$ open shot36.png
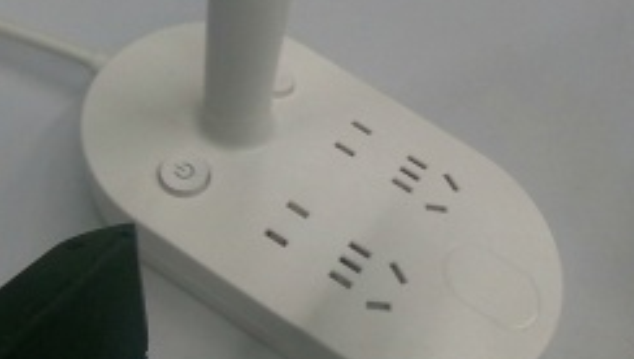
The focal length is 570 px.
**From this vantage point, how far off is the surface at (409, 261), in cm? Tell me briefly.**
It's 18 centimetres away.

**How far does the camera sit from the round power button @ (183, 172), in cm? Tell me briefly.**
The camera is 18 centimetres from the round power button @ (183, 172).

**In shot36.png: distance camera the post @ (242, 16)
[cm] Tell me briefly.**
That's 15 centimetres.

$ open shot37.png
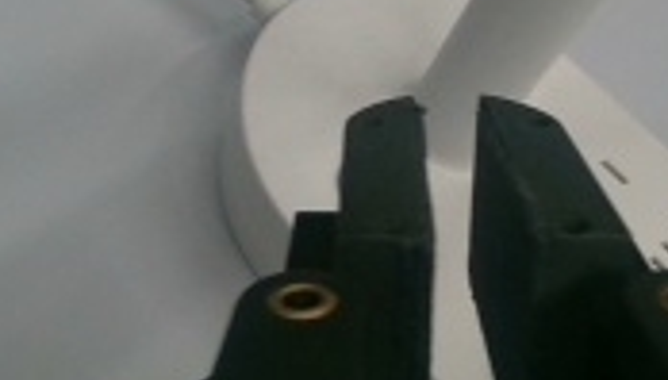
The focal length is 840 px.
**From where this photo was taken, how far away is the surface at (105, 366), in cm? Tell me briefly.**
I'd estimate 18 centimetres.

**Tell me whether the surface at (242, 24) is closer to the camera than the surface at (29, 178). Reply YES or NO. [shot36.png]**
YES

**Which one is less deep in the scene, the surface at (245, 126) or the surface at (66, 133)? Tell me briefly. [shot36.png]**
It's the surface at (245, 126).

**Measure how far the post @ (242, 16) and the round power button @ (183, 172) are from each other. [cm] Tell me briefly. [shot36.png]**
About 6 centimetres.

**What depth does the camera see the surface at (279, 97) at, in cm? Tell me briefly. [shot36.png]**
It's roughly 21 centimetres from the lens.

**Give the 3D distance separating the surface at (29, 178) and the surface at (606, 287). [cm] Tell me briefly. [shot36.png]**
I get 23 centimetres.

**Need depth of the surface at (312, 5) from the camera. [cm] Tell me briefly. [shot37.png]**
Roughly 21 centimetres from the viewpoint.

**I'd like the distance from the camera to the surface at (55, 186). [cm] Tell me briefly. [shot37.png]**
About 20 centimetres from the camera.

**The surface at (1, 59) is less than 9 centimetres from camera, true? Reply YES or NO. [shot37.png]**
NO

